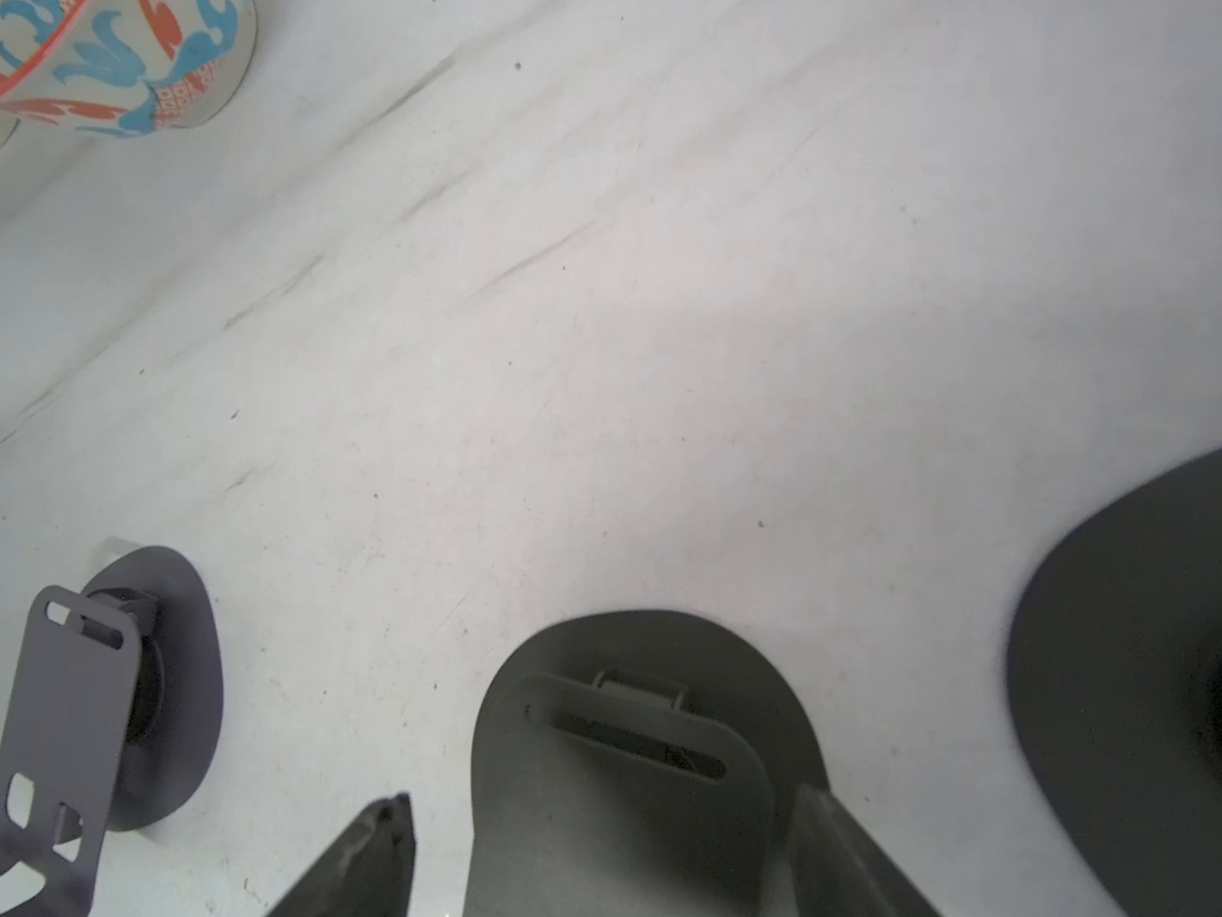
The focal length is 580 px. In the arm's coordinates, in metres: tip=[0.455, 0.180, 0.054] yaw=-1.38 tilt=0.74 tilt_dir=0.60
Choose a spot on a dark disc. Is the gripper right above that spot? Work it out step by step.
Dark disc: at (1115, 630)
Where the gripper would land: (631, 799)
Error right in the picture ~ 0.086 m
Error up in the picture ~ 0.030 m
Picture right, in the arm's axes = (cos(yaw), sin(yaw)) = (cos(-1.38), sin(-1.38)) = (0.190, -0.982)
Picture up, in the arm's axes = (-sin(yaw), cos(yaw)) = (0.982, 0.190)
Move = error right * picture right + error up * picture up = 0.086 * (0.190, -0.982) + 0.030 * (0.982, 0.190) = (0.046, -0.079) m
Target = tip + move = (0.455, 0.180) + (0.046, -0.079) = (0.501, 0.101) m
Distance to move = sqrt(0.046**2 + (-0.079)**2) = 0.091 m
Lined up (within 0.02 m)? 0.091 >= 0.02, so no
